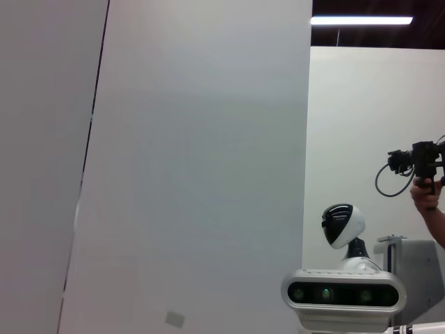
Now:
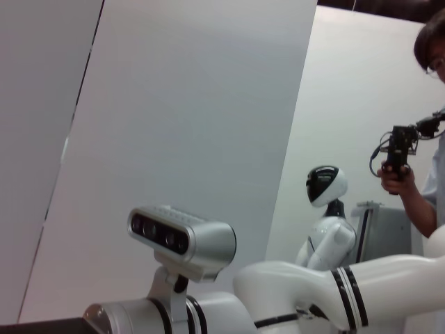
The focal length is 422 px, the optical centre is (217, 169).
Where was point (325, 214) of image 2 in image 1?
[347, 255]
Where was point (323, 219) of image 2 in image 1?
[346, 261]
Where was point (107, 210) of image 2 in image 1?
[122, 299]
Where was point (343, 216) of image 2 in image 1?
[366, 255]
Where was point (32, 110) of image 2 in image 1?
[34, 207]
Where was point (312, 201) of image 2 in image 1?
[331, 243]
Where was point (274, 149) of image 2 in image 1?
[290, 210]
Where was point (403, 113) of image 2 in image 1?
[406, 138]
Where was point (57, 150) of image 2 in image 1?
[64, 241]
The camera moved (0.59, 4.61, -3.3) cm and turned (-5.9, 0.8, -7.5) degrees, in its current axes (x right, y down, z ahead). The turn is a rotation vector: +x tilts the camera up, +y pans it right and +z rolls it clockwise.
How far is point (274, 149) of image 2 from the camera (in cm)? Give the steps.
Match in image 1: (290, 210)
Lens distortion: small
With the camera's turn undone = (290, 210) rotated by (5.9, -0.8, 7.5) degrees = (280, 175)
Disparity in y = 175 - 149 = 26 px
Pixels from centre = 175 - 169 = 6 px
Depth = (focal length · move down - pixels from centre · move ahead) / disparity = (422 · 4.61 - 6 · (-3.3)) / 26 = (1945.42 - (-19.8)) / 26 = 1965.22 / 26 = 75.6 cm
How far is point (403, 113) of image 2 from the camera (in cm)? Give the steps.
Match in image 1: (406, 138)
Lens distortion: small
With the camera's turn undone = (406, 138) rotated by (5.9, -0.8, 7.5) degrees = (406, 119)
Disparity in y = 119 - 113 = 6 px, too small to triangulate
Estimated depth ≈ 292.4 cm
